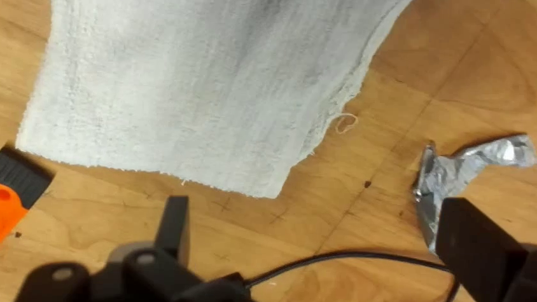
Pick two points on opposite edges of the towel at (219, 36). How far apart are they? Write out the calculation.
True span ~ 19.5 cm
Edges: (52, 10), (369, 61)
Span in pixels = sqrt((369 - 52)**2 + (61 - 10)**2) = 321 px
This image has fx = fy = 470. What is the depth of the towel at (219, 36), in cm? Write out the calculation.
Distance = focal length * true span / span in pixels = 470 * 19.5 / 321 = 28.6 cm
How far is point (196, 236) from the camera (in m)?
0.365
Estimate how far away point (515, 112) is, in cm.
32.2
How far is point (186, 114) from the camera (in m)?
0.310
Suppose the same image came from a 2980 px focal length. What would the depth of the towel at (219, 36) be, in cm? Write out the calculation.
Distance = focal length * true span / span in pixels = 2980 * 19.5 / 321 = 181.0 cm
